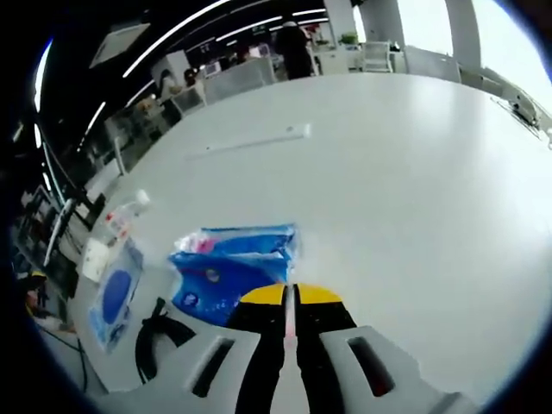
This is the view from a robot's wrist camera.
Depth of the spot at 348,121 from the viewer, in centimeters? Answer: Approx. 33.7 centimetres
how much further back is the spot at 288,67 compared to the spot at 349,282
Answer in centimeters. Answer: Approx. 194.7 centimetres
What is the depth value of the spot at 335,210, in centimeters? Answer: Approx. 20.4 centimetres
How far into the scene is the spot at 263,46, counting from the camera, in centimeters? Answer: Approx. 224.1 centimetres
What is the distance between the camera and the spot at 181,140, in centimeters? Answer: Approx. 58.1 centimetres
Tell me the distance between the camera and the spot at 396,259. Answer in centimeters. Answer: Approx. 14.6 centimetres
